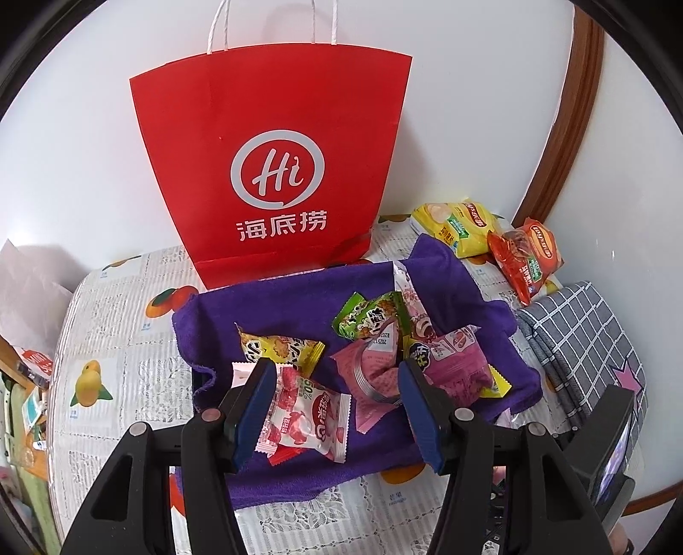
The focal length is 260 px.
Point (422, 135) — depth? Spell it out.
Thirty-four centimetres

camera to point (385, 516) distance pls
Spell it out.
Seventeen centimetres

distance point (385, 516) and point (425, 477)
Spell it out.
Five centimetres

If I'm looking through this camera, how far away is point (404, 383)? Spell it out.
Ten centimetres

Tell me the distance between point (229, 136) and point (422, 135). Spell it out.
Thirty centimetres

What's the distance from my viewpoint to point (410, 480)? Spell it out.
Nineteen centimetres

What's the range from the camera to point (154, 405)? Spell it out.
Twenty-one centimetres

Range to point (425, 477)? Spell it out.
Nineteen centimetres

